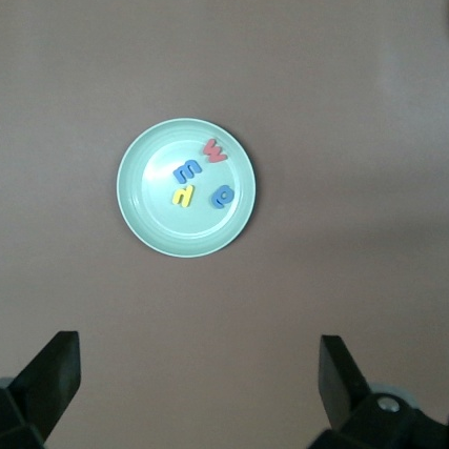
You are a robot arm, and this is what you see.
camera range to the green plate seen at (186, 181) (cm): 60.4
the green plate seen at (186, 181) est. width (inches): 7.9
